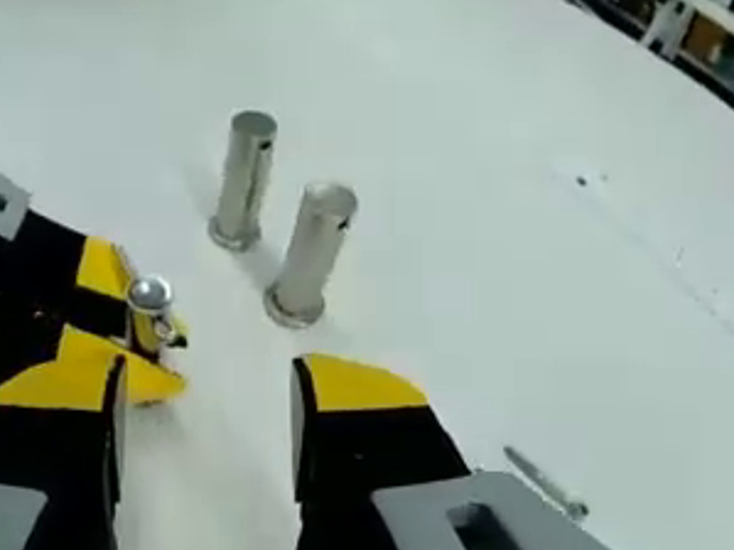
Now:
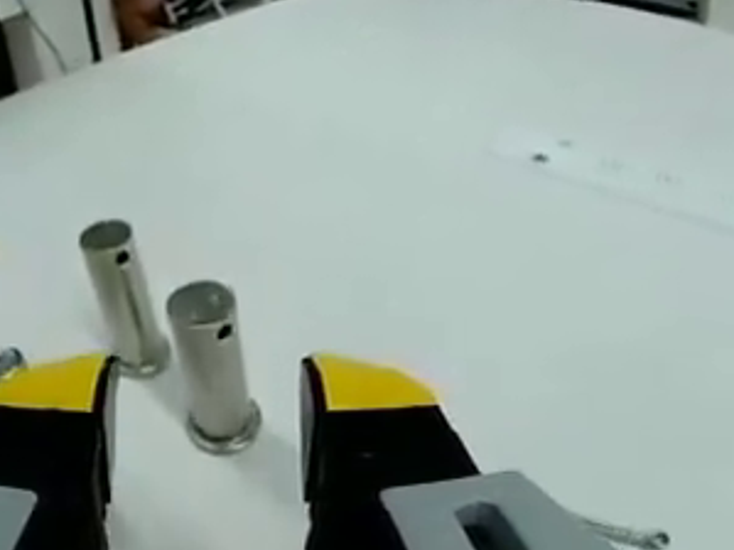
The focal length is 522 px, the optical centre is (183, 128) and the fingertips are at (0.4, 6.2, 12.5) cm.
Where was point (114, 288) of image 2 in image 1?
[243, 165]
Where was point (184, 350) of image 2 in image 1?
[303, 232]
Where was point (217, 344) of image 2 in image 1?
[333, 233]
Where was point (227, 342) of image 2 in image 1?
[340, 233]
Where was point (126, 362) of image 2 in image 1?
[222, 233]
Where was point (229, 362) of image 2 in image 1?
[328, 251]
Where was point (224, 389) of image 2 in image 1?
[313, 273]
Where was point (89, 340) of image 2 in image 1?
[187, 204]
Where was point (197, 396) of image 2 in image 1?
[288, 275]
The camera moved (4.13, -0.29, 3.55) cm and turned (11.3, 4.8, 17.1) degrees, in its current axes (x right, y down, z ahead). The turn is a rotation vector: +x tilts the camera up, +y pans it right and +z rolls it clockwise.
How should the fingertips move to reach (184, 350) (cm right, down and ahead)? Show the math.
In image 1: (303, 232)
Lens distortion: small
Without the rotation = (303, 232) rotated by (-11.3, -4.8, -17.1) degrees = (305, 304)
Shift in x = 305 - 184 = 121 px
Pixels from centre = 305 - 183 = 122 px
Depth = (focal length * move right - pixels from centre * move ahead) / shift = (522 * 4.13 - 122 * 3.55) / 121 = (2155.86 - 433.1) / 121 = 1722.76 / 121 = 14.2 cm
Right of the camera: about 0.0 cm
Down from the camera: about 6.5 cm
From the fingertips = (right, down, depth) - fingertips = (0.0, 6.5, 14.2) - (0.4, 6.2, 12.5) = (-0.4, 0.3, 1.7) cm
Between the fingers? no
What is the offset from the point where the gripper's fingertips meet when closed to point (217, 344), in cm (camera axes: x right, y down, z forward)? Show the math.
In image 1: (333, 233)
Lens distortion: small
Without the rotation = (333, 233) rotated by (-11.3, -4.8, -17.1) degrees = (334, 295)
Shift in x = 334 - 217 = 117 px
Pixels from centre = 334 - 183 = 151 px
Depth = (focal length * move right - pixels from centre * move ahead) / shift = (522 * 4.13 - 151 * 3.55) / 117 = (2155.86 - 536.05) / 117 = 1619.81 / 117 = 13.8 cm
Right of the camera: about 1.0 cm
Down from the camera: about 6.1 cm
From the fingertips = (right, down, depth) - fingertips = (1.0, 6.1, 13.8) - (0.4, 6.2, 12.5) = (0.6, -0.1, 1.3) cm
Between the fingers? maybe
